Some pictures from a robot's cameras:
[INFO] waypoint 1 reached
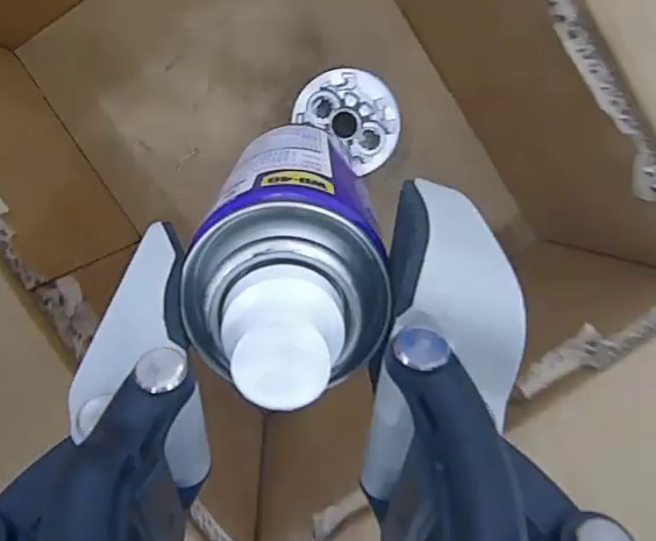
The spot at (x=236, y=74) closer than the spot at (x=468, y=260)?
no
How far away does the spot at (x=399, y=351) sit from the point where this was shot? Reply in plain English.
In camera coordinates, the spot at (x=399, y=351) has a depth of 0.094 meters.
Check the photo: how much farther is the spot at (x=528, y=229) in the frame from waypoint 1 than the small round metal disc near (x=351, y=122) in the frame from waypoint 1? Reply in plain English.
Relative to the small round metal disc near (x=351, y=122) in the frame from waypoint 1, the spot at (x=528, y=229) in the frame from waypoint 1 is further back by 0.067 meters.
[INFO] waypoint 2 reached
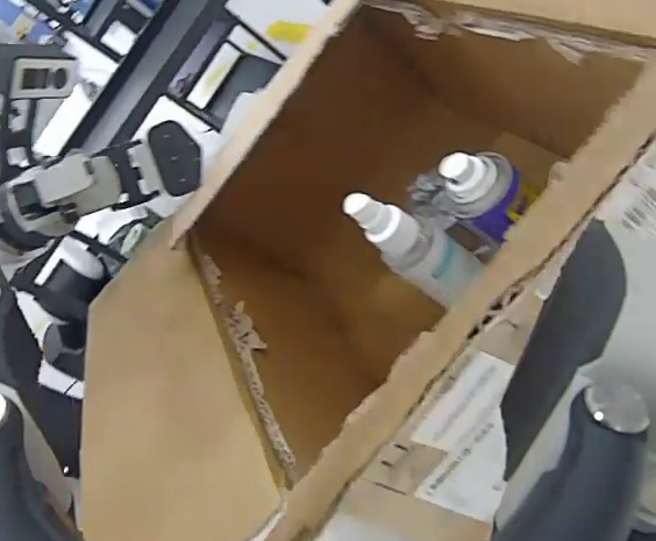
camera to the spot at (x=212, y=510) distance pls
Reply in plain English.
In camera coordinates, the spot at (x=212, y=510) has a depth of 0.270 meters.
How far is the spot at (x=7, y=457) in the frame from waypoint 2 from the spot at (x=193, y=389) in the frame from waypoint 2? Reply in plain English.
The vector from the spot at (x=7, y=457) in the frame from waypoint 2 to the spot at (x=193, y=389) in the frame from waypoint 2 has a length of 0.256 meters.
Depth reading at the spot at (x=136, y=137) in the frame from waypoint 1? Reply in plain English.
The z-distance from the camera to the spot at (x=136, y=137) in the frame from waypoint 1 is 0.353 meters.
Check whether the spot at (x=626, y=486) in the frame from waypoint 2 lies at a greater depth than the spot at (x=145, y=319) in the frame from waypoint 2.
no
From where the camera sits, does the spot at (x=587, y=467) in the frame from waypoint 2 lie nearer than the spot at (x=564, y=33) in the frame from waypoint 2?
yes
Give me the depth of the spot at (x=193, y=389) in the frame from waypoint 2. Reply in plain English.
The spot at (x=193, y=389) in the frame from waypoint 2 appears at a camera distance of 0.327 meters.
